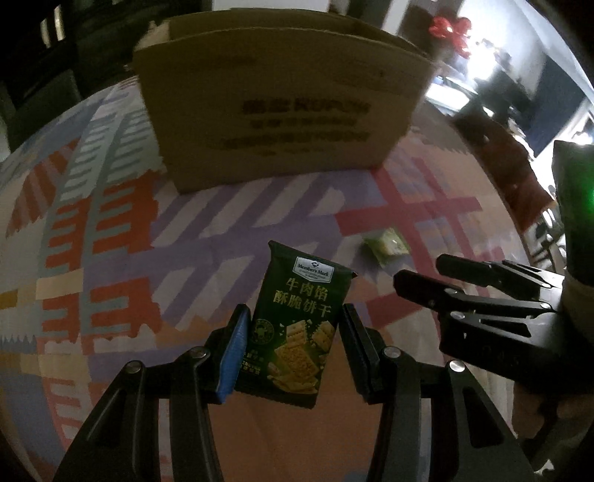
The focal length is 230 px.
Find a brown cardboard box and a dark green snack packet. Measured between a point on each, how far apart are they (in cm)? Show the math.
Brown cardboard box: at (248, 94), depth ≈ 12.4 cm
Dark green snack packet: at (304, 288), depth ≈ 11.6 cm
Gap across the image ≈ 12.9 cm
Depth gap = 12.4 - 11.6 = 0.8 cm
Straight-line distance = √(gap across the image² + depth gap²) = √(12.9² + 0.8²) = 12.9 cm
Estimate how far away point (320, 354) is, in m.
0.108
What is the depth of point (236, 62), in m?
0.098
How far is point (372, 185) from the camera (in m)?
0.239
